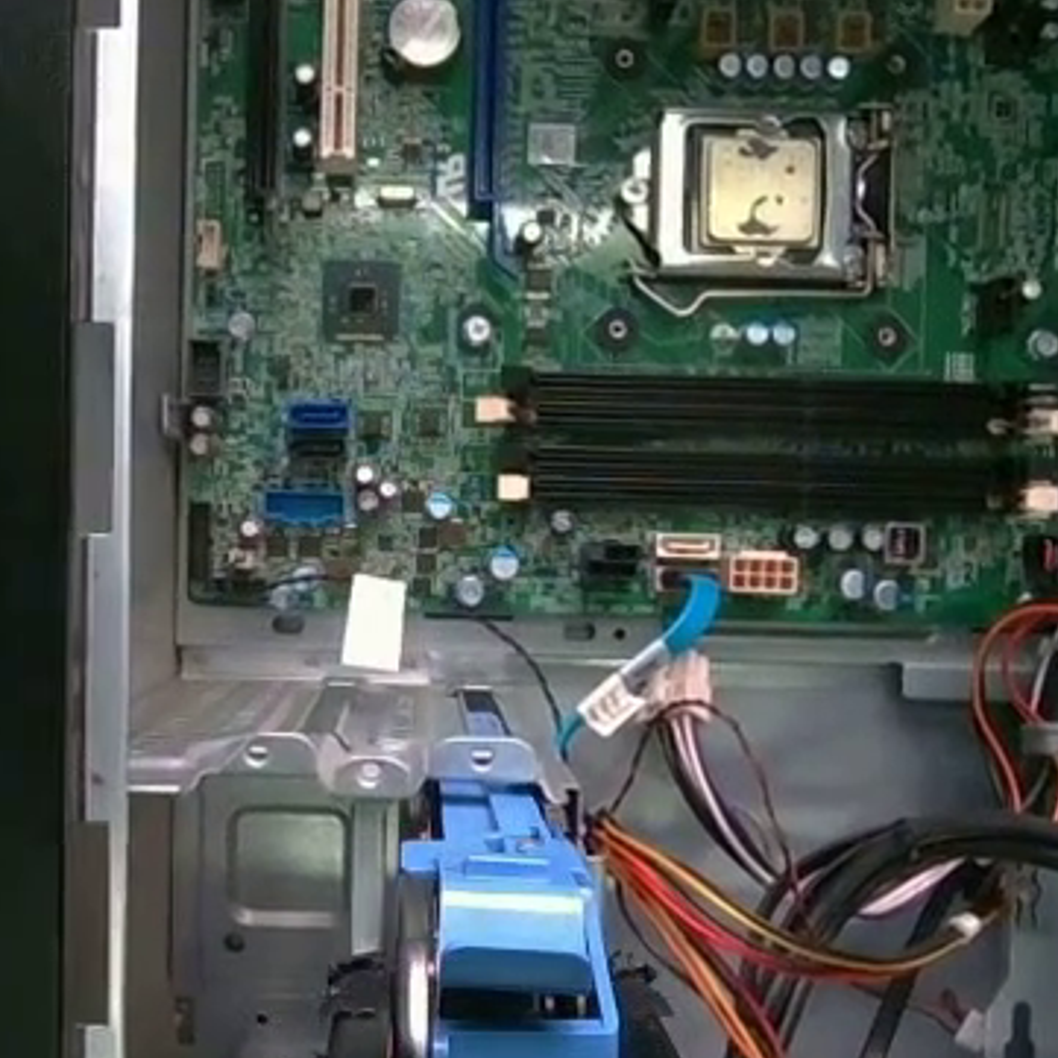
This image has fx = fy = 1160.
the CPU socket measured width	1.9 in
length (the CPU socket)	2.9 in
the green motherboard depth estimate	12.8 in
